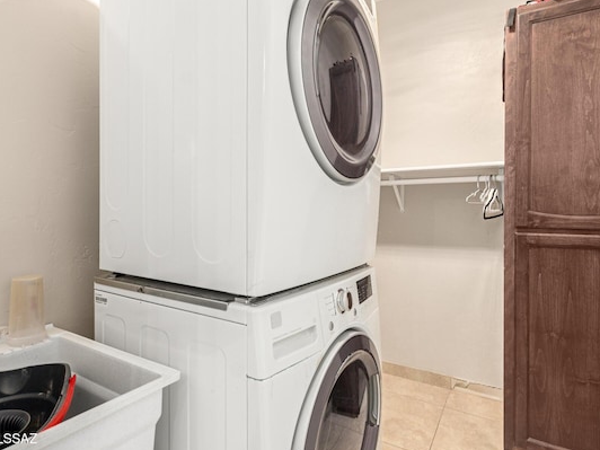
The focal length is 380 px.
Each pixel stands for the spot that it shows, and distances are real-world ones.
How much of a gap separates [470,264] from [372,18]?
1.69m

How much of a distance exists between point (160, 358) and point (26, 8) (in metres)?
1.11

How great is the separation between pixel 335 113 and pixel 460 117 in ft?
5.48

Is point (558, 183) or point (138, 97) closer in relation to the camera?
point (138, 97)

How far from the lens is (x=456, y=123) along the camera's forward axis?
2.45 m

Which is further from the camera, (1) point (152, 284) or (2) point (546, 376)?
(2) point (546, 376)

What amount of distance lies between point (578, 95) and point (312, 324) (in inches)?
57.0

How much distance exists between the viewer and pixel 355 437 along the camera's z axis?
126 cm

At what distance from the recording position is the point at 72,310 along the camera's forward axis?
4.25 ft

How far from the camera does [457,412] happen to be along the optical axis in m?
2.21

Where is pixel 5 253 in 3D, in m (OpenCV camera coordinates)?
(-0.87, 0.08, 1.12)

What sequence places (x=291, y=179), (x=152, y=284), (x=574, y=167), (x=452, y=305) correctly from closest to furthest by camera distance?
(x=291, y=179) → (x=152, y=284) → (x=574, y=167) → (x=452, y=305)

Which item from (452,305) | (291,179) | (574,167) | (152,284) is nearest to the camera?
(291,179)

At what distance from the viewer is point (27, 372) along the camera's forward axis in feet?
2.99

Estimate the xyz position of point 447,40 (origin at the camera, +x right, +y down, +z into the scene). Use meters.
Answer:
(0.97, -1.22, 2.47)

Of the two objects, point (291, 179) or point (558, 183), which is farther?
point (558, 183)

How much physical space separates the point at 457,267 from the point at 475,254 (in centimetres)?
14

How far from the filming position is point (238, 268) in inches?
34.3

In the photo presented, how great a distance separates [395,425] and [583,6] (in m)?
2.15

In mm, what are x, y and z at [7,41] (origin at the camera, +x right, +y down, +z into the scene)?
(-854, -537, 1097)

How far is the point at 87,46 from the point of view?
1.30 m

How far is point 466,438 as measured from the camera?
1.97 m

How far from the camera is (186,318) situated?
0.95 meters
